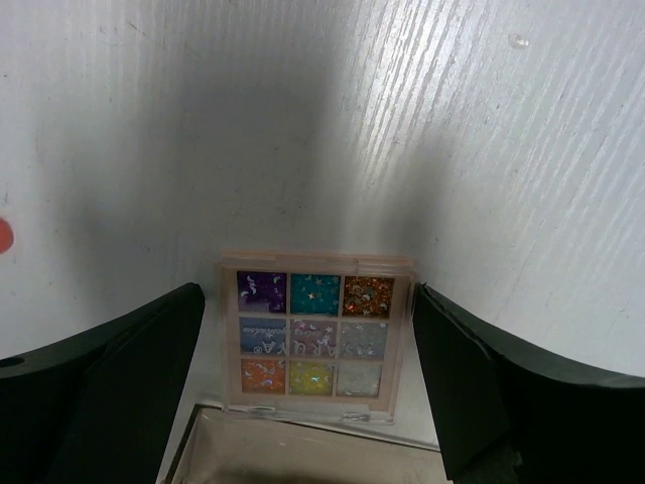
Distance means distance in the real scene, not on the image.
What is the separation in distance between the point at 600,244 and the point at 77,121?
0.597 feet

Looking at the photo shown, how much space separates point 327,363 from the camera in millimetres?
159

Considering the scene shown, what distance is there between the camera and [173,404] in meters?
0.122

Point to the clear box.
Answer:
[302, 449]

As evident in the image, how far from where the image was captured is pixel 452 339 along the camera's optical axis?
0.102 metres

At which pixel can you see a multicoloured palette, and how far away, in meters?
(313, 337), 0.154 meters

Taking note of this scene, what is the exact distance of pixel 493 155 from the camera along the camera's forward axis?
0.417ft

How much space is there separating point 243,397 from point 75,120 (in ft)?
0.399

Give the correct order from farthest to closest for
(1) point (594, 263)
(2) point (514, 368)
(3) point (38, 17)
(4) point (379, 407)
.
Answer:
(4) point (379, 407)
(1) point (594, 263)
(3) point (38, 17)
(2) point (514, 368)

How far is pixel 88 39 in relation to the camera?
0.379 feet

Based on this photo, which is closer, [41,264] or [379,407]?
[41,264]

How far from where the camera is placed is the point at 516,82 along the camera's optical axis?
0.388ft

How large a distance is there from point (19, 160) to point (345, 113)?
10.9 cm

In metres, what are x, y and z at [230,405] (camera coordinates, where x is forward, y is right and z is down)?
(0.170, -0.040, 0.068)

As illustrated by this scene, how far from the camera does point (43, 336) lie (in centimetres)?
15.8

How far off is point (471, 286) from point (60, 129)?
5.93 inches

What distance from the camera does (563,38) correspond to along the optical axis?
0.372 feet

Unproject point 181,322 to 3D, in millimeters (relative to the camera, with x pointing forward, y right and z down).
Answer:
(127, -46, 24)

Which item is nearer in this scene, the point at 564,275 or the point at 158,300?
the point at 158,300
